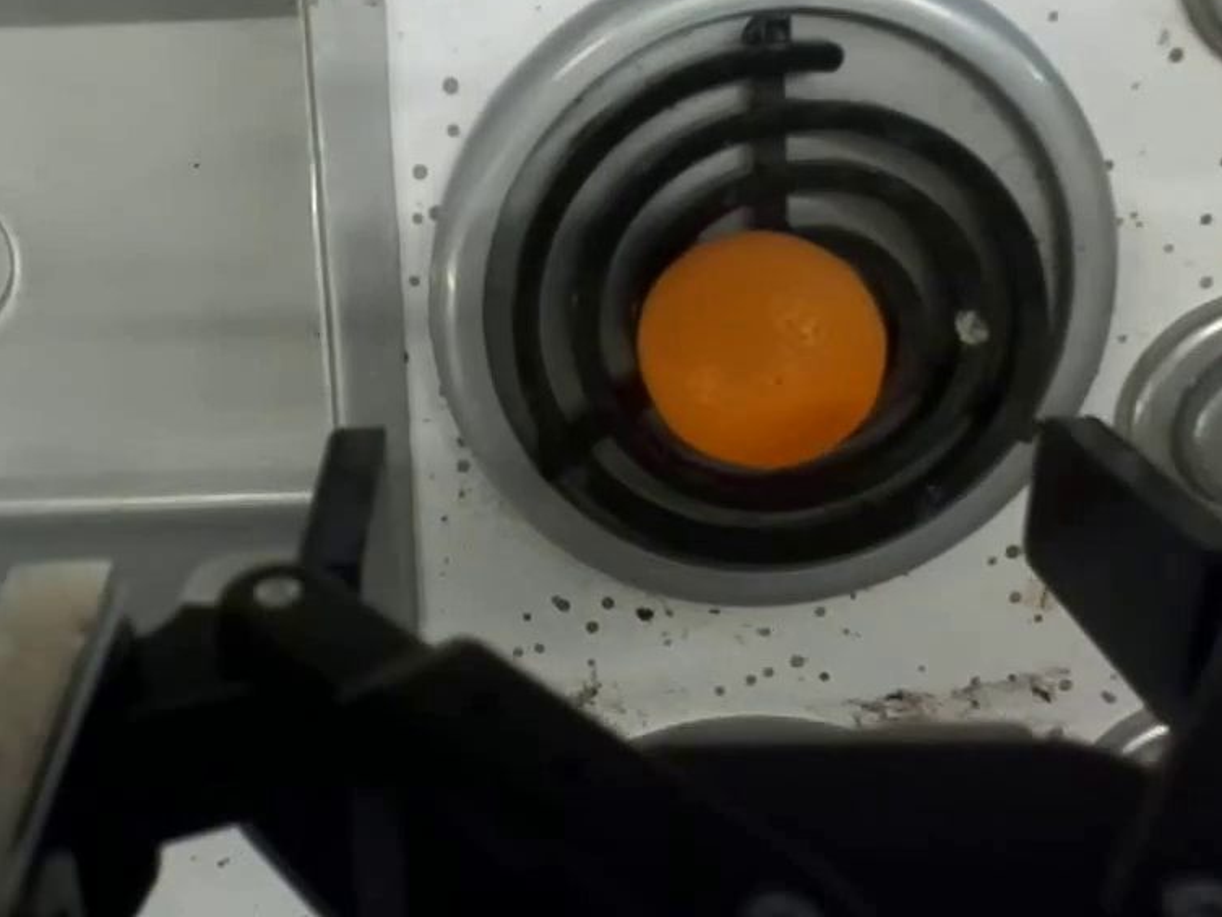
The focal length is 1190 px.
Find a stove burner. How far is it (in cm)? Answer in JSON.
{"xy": [783, 159], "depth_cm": 21.5}
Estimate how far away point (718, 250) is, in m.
0.202
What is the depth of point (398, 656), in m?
0.099
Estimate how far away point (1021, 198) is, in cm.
21.8
